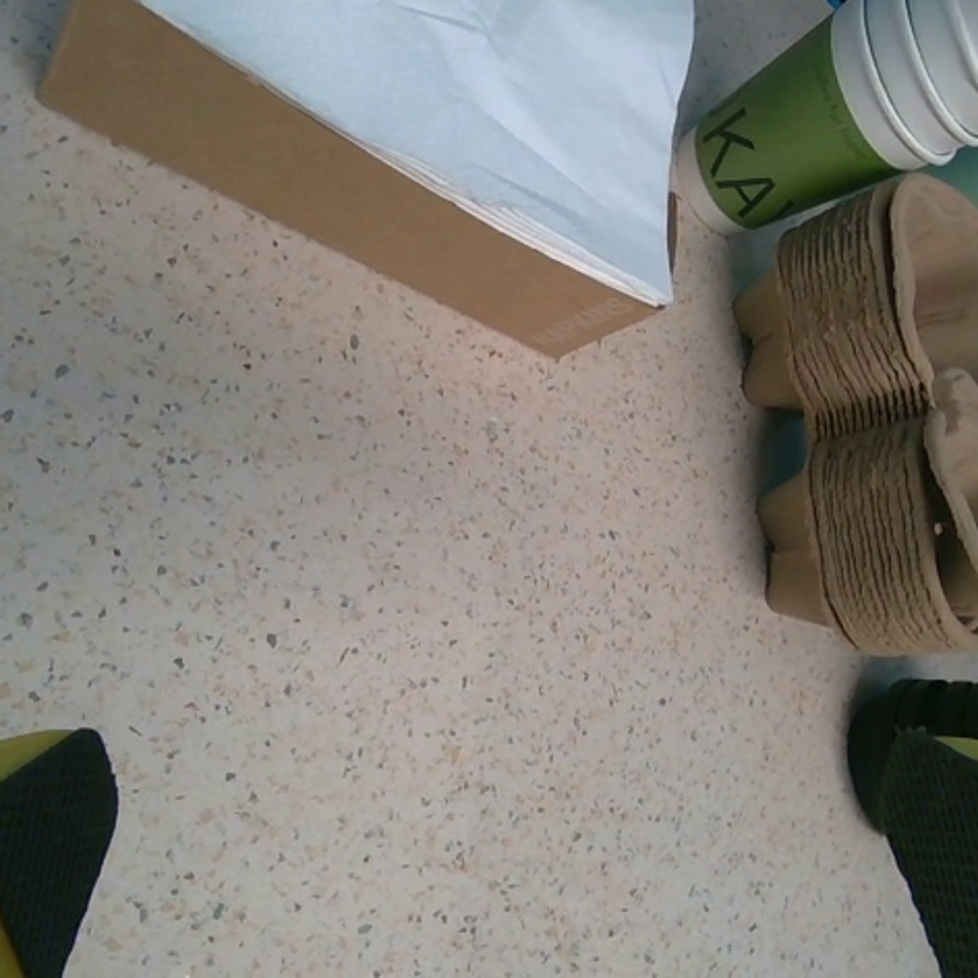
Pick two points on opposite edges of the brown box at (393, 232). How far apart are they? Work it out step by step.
Physical span ≈ 19.7 cm
Edges: (63, 36), (581, 344)
Apparent span = √((581 - 63)² + (344 - 36)²) = 603 px
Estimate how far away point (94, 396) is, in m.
0.23
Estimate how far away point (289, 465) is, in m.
0.26
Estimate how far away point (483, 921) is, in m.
0.27
